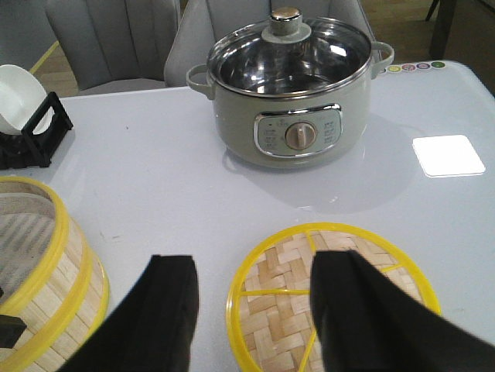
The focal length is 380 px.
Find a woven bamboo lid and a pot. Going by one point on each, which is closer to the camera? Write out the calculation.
Woven bamboo lid: at (272, 333), depth ≈ 37.9 cm
Pot: at (299, 122), depth ≈ 49.4 cm
Compare the depths: 37.9 < 49.4
Closer: woven bamboo lid
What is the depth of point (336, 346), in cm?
8.2
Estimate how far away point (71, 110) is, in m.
0.784
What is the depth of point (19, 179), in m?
0.445
